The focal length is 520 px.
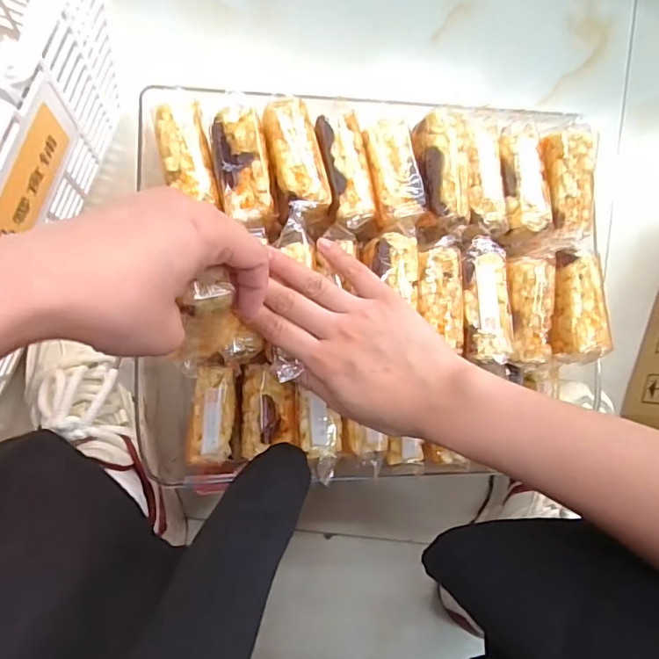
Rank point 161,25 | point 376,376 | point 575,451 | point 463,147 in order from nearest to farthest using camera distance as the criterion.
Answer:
1. point 575,451
2. point 376,376
3. point 463,147
4. point 161,25

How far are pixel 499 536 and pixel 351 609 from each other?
26.2 centimetres

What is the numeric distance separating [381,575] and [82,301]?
421mm

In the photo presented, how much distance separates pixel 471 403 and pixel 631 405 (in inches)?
12.91

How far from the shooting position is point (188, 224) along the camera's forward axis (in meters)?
0.226

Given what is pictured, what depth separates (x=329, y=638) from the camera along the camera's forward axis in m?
0.492

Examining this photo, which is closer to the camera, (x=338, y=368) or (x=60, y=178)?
(x=338, y=368)

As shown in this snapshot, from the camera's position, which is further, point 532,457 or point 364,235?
point 364,235

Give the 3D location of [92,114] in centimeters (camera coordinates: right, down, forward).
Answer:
(-18.4, -16.7, 40.1)

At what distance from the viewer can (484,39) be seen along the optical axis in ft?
1.815

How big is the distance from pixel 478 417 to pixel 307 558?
0.287 meters

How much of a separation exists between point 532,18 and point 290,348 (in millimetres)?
488

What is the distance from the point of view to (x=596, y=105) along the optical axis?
0.560m

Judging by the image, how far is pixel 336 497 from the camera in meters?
0.495

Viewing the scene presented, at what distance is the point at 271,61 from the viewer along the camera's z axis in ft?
1.740

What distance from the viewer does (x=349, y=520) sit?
1.628 feet

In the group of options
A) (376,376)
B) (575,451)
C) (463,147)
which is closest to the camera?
(575,451)

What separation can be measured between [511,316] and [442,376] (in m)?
0.102

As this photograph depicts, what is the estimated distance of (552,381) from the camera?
413mm

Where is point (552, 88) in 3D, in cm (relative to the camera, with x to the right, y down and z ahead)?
(24.3, -26.3, 56.3)

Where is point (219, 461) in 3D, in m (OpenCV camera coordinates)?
(-0.083, 0.099, 0.386)

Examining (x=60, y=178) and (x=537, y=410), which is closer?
(x=537, y=410)

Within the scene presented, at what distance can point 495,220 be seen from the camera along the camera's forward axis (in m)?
0.378
